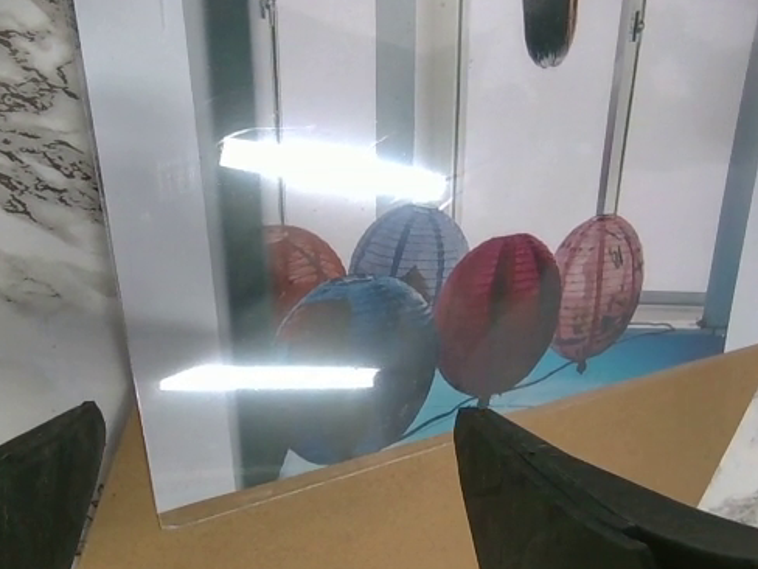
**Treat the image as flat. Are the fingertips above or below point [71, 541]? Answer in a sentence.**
In the image, the fingertips are above point [71, 541].

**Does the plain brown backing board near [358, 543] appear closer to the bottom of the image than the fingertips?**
Yes.

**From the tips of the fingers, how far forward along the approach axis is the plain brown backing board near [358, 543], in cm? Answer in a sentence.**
The axial distance from the jaws to the plain brown backing board near [358, 543] is 1.2 cm.

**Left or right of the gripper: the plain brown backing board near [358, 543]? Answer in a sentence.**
In this image, the plain brown backing board near [358, 543] sits on the gripper's right.

